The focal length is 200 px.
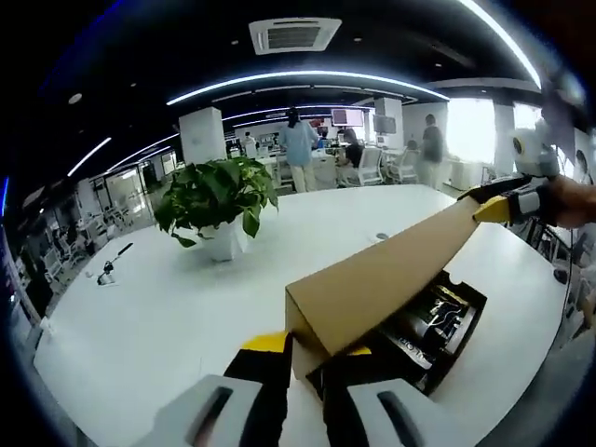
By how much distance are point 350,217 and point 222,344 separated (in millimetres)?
608

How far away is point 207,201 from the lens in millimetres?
407

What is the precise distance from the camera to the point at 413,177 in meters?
2.782

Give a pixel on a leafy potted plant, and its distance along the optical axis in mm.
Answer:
(220, 200), 380 mm

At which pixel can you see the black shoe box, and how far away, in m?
[467,312], 0.224 m

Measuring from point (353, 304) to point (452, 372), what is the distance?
0.299 metres

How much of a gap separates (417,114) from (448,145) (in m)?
1.387

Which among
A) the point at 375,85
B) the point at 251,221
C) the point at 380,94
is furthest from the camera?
the point at 380,94

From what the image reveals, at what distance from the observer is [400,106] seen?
4198 millimetres

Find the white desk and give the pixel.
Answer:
(141, 307)

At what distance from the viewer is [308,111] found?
5211 mm

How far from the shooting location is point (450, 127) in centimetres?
322.3

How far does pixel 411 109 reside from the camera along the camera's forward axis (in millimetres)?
4143

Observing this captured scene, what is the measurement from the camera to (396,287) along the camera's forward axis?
9.8cm

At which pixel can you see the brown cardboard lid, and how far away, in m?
(383, 269), 0.107 m

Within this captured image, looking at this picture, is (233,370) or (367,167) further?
(367,167)

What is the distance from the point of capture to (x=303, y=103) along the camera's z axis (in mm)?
5026

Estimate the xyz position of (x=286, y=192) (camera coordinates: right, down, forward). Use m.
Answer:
(-0.330, -0.798, 3.091)

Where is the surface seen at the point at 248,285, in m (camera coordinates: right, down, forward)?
(-0.142, 0.105, 0.452)

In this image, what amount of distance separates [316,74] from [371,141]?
189.6 centimetres

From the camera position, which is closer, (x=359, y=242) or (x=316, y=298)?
(x=316, y=298)
